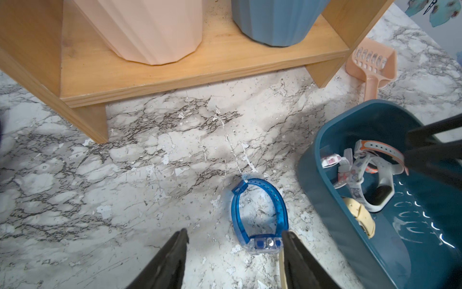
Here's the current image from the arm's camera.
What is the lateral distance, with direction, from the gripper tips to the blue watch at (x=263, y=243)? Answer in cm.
3.0 cm to the right
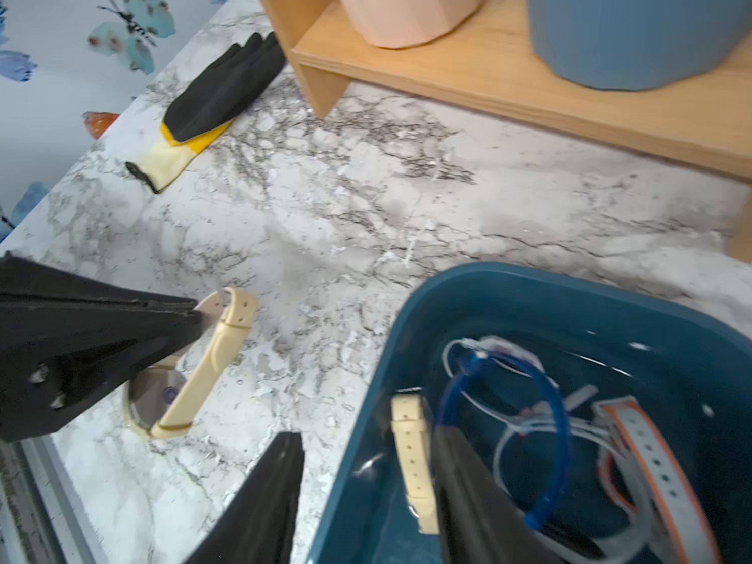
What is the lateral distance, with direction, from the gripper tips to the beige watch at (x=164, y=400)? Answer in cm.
9.3 cm to the left
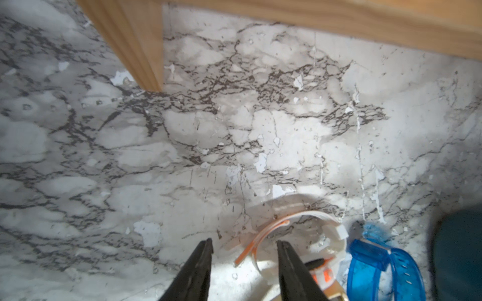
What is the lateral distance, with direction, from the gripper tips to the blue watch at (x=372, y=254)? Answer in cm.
9.3 cm to the right
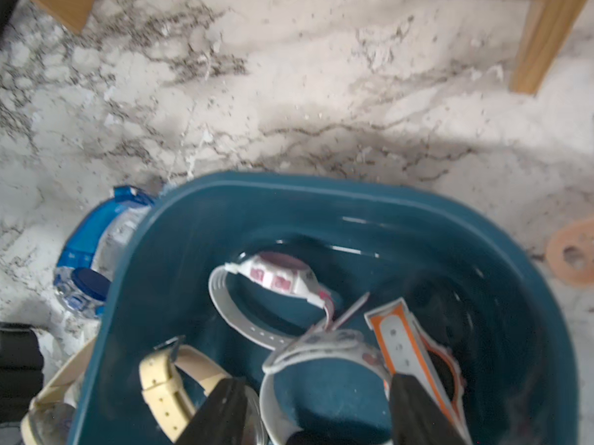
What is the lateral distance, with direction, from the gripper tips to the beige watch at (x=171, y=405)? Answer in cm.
5.7 cm to the left
